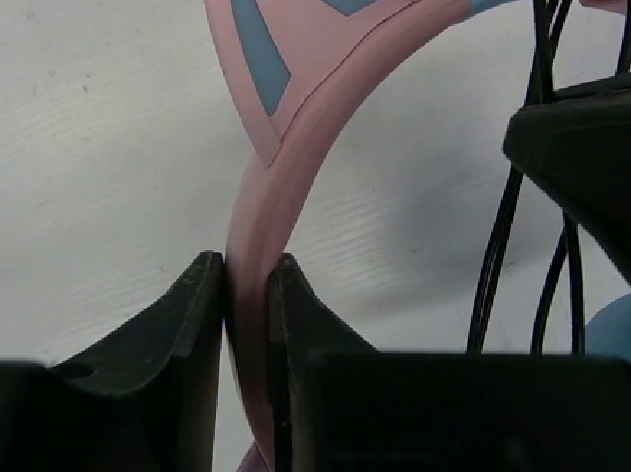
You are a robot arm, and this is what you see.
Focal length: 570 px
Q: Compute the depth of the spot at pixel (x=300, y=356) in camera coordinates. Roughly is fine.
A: Around 8 cm.
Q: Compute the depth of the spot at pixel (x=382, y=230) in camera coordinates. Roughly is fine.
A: Around 31 cm.
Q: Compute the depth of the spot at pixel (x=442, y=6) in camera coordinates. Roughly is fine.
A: Around 12 cm.
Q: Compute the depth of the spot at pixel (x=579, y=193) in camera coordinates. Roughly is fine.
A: Around 10 cm.
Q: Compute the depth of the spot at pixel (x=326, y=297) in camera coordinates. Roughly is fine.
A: Around 31 cm.
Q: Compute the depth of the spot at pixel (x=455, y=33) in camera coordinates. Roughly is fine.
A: Around 30 cm.
